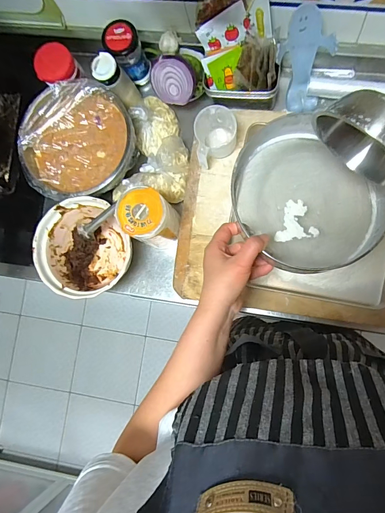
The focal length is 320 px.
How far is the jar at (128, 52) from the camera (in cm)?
61.2
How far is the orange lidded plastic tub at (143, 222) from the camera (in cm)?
56.0
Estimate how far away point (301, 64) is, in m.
0.549
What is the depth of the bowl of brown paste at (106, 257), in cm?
61.0
